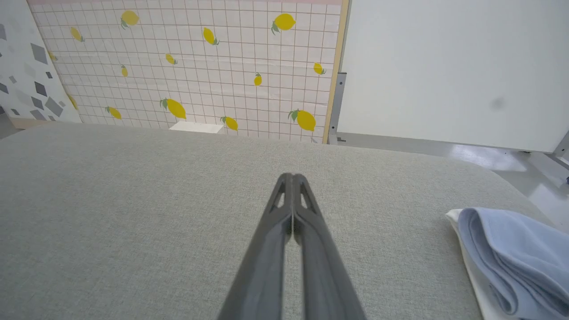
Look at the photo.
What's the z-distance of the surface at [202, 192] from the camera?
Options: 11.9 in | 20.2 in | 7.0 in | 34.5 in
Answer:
11.9 in
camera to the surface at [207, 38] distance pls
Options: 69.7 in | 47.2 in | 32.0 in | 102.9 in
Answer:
32.0 in
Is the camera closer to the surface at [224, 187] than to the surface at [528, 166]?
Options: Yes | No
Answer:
Yes
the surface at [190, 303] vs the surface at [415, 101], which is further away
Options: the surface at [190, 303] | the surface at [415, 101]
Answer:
the surface at [415, 101]
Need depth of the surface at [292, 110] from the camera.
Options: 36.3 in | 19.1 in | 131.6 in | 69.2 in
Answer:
36.3 in
